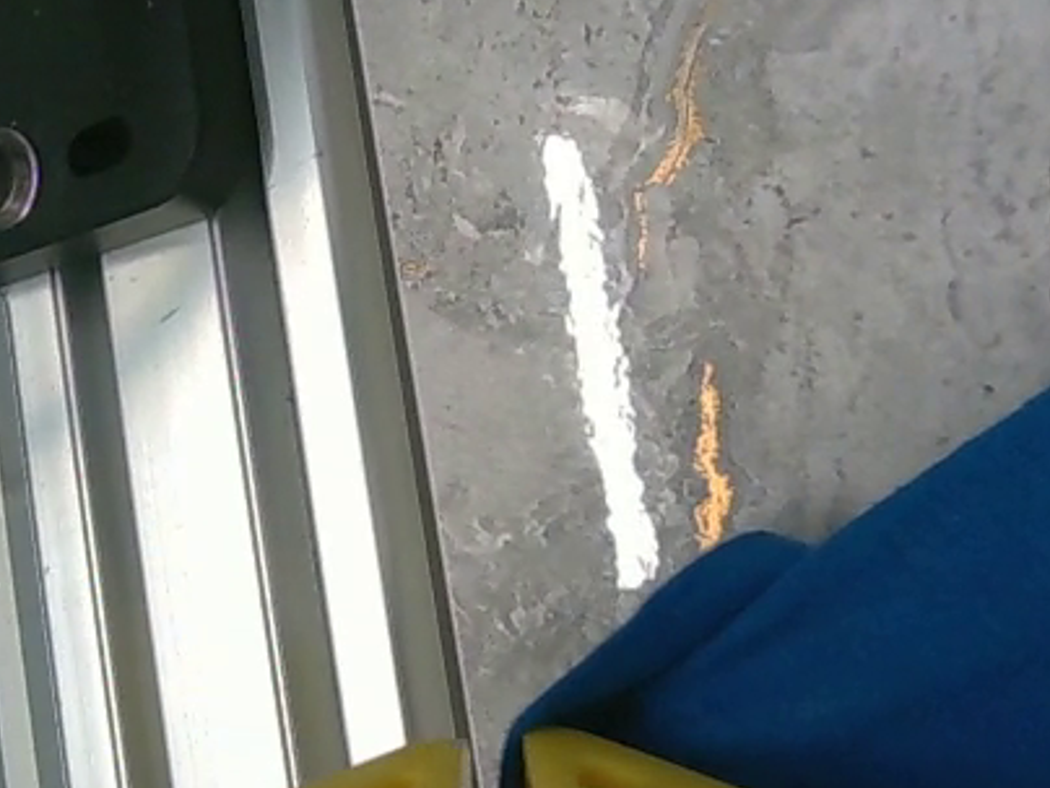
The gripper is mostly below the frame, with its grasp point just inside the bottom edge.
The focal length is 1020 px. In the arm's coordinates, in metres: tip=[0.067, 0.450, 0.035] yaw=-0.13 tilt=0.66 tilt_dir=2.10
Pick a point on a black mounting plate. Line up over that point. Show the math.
Black mounting plate: pixel (40, 32)
Where the gripper would land: (566, 730)
Gap right in the image ≈ -0.068 m
Gap up in the image ≈ 0.087 m
Image right, in the arm's axes = (cos(yaw), sin(yaw)) = (cos(-0.13), sin(-0.13)) = (0.992, -0.130)
Image up, in the arm's axes = (-sin(yaw), cos(yaw)) = (0.130, 0.992)
Move = gap right · image right + gap up · image up = -0.068 · (0.992, -0.130) + 0.087 · (0.130, 0.992) = (-0.056, 0.095) m
Target = tip + move = (0.067, 0.450) + (-0.056, 0.095) = (0.011, 0.545) m
Length of the move = √((-0.056)² + 0.095²) = 0.110 m
Lined up already (within 0.02 m)? 0.110 ≥ 0.02, so no
